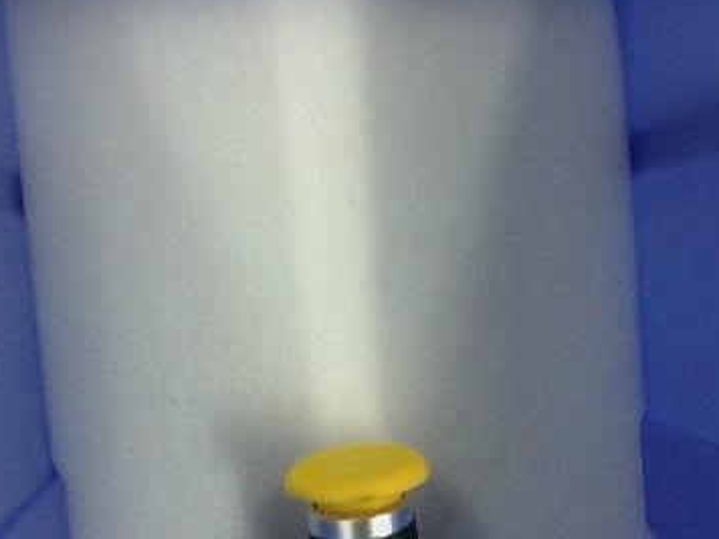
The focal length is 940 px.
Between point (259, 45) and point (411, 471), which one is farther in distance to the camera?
point (259, 45)

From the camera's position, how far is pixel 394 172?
28.8 centimetres

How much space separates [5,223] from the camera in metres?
0.253

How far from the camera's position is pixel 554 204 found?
29.4cm

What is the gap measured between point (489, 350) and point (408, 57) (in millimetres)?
93

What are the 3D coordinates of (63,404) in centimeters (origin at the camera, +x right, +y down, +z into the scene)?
(-8.7, 4.0, 27.6)

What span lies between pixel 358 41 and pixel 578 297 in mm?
104

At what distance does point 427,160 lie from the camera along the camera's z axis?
0.289m

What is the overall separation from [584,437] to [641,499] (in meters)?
0.028

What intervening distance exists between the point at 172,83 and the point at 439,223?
3.52 inches

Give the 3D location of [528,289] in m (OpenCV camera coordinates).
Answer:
(0.053, 0.006, 0.293)

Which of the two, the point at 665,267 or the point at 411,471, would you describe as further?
the point at 665,267

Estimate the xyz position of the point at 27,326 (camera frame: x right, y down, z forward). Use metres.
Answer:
(-0.093, 0.016, 0.263)

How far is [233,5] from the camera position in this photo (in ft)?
0.924

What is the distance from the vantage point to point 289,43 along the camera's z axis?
0.932ft

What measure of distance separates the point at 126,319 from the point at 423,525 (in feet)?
0.363

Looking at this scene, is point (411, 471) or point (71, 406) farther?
point (71, 406)

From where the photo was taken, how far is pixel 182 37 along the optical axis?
11.03 inches

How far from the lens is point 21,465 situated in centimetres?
24.4

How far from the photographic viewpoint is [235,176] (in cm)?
28.3

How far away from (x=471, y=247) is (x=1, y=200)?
136 millimetres
